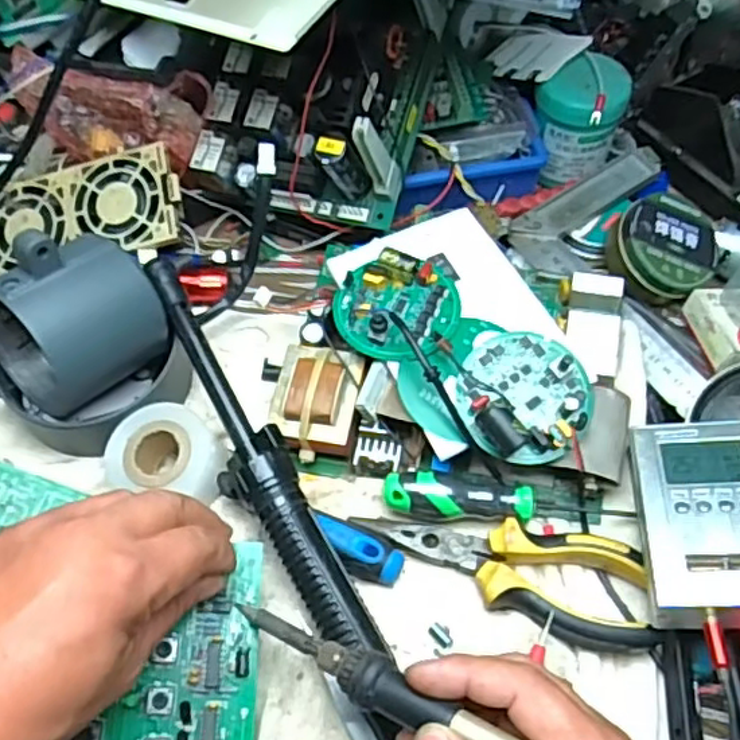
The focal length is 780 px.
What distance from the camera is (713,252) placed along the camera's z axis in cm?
50.6

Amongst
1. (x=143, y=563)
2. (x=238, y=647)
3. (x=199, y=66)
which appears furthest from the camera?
(x=199, y=66)

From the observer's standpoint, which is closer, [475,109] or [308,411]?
[308,411]

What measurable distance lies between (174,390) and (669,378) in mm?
298

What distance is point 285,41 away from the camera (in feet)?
1.249

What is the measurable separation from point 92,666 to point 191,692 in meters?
0.091

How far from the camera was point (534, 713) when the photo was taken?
0.964 ft

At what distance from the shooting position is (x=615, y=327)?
1.484 feet

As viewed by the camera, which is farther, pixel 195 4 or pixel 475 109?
pixel 475 109

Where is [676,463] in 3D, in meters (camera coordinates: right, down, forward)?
(0.156, 0.048, 0.396)

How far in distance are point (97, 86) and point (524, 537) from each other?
0.369 m

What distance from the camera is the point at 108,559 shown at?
11.26 inches

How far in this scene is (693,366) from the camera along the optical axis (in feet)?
1.535

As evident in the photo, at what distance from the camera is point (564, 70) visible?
0.522 meters

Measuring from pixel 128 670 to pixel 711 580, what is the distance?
25.6 cm

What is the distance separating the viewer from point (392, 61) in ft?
1.621

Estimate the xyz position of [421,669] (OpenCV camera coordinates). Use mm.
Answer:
(21, 119, 308)

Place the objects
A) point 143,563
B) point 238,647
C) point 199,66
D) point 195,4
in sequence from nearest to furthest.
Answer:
1. point 143,563
2. point 238,647
3. point 195,4
4. point 199,66

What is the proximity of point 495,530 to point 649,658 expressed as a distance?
0.313 feet

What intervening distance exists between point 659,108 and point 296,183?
0.907 ft

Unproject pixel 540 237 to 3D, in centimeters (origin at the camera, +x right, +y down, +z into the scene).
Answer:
(11.2, -8.7, 51.1)

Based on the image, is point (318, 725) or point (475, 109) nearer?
point (318, 725)

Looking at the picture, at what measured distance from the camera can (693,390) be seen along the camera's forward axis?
458 millimetres
